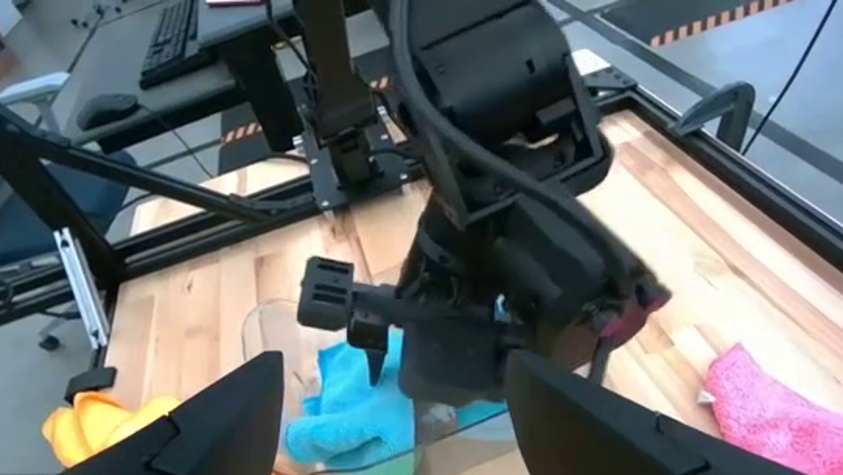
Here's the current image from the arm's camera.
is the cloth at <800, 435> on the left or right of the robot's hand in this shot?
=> Right
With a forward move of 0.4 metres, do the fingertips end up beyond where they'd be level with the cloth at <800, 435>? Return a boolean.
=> True
